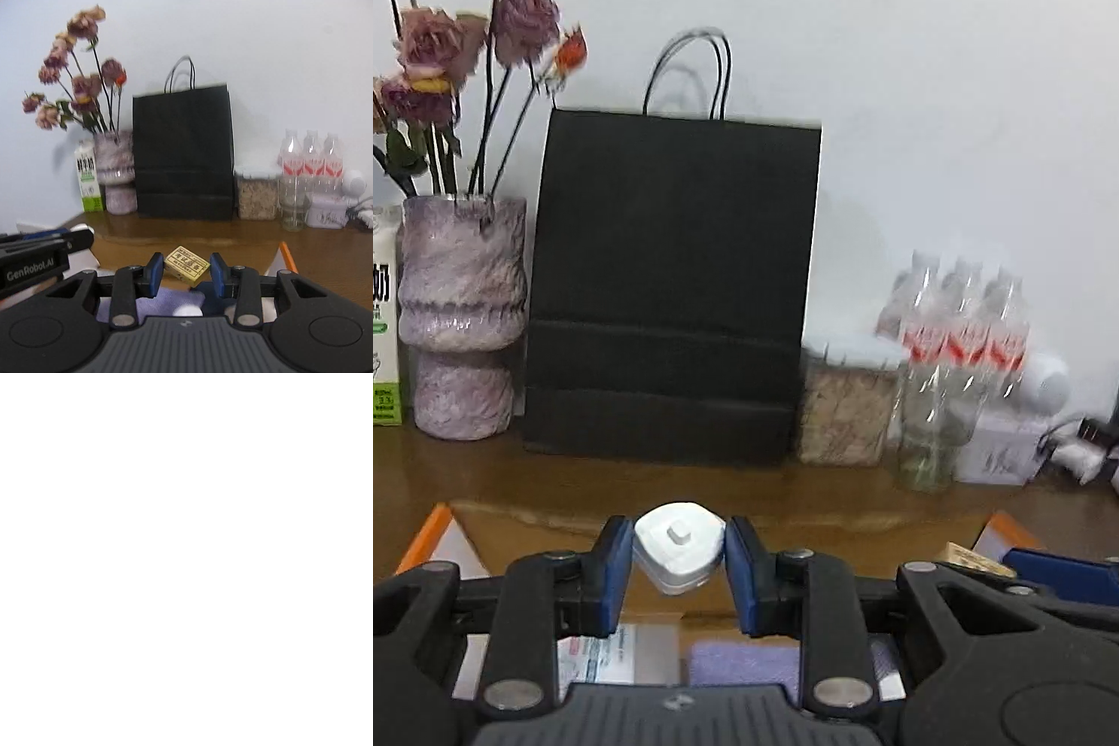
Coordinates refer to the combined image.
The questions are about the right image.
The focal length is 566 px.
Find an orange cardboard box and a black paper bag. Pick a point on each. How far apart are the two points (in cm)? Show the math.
Orange cardboard box: at (426, 543), depth ~ 24.1 cm
Black paper bag: at (673, 286), depth ~ 49.8 cm
Gap across the image ~ 20.1 cm
Depth gap = 49.8 - 24.1 = 25.7 cm
Distance = sqrt(gap across the image**2 + depth gap**2) = sqrt(20.1**2 + 25.7**2) = 32.6 cm
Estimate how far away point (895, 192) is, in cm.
57.7
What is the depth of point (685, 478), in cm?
50.7
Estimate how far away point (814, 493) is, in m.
0.497
